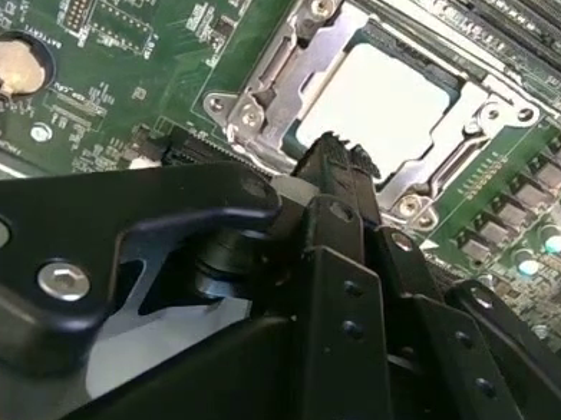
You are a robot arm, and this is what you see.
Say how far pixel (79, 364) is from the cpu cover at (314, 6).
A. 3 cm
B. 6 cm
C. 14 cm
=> C
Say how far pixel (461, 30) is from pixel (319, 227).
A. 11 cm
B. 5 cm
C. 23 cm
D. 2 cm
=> A
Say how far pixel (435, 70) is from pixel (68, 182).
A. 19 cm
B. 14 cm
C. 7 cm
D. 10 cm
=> B
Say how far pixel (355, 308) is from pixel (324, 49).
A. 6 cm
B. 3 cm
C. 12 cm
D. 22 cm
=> C
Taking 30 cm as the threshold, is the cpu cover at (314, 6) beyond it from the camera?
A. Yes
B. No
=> B
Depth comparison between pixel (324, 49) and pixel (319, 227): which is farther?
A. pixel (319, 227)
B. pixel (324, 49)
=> B
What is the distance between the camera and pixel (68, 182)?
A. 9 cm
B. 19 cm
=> A
